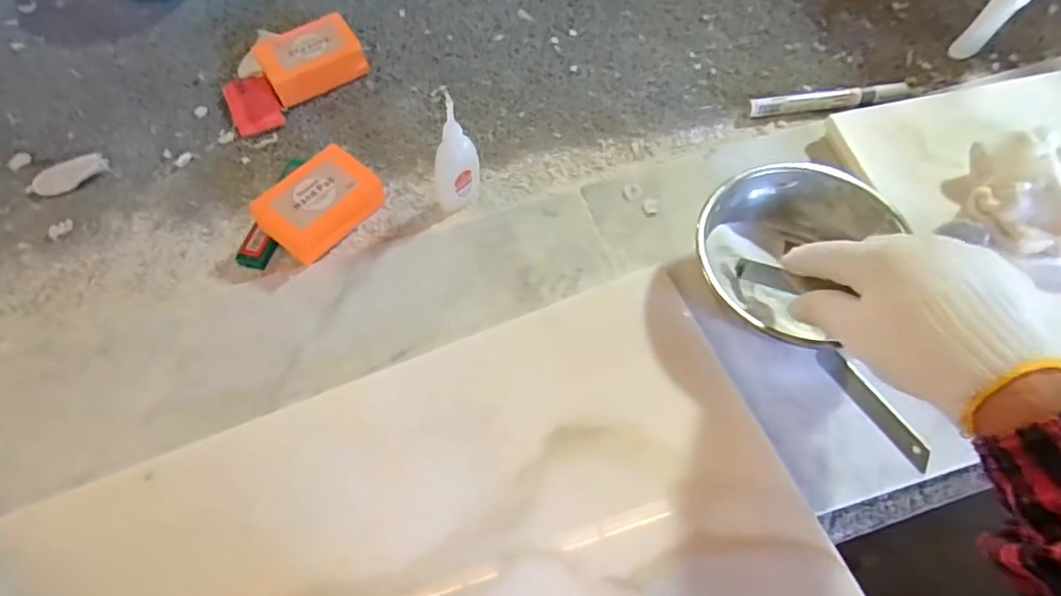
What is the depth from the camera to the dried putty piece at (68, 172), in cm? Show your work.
Edge pixels: (27, 190), (108, 161)
True size across the view ≈ 7.8 cm
Size in the image = √((108 - 27)² + (190 - 161)²) = 86 px
Focal length ≈ 530 px
Distance from the camera = focal length × true size / size in the image = 530 × 7.8 / 86 = 48.1 cm
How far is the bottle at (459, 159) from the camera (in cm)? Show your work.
Edge pixels: (446, 91), (446, 212)
True size across the view ≈ 9.4 cm
Size in the image = 212 - 91 = 121 px
Distance from the camera = focal length × true size / size in the image = 530 × 9.4 / 121 = 41.2 cm
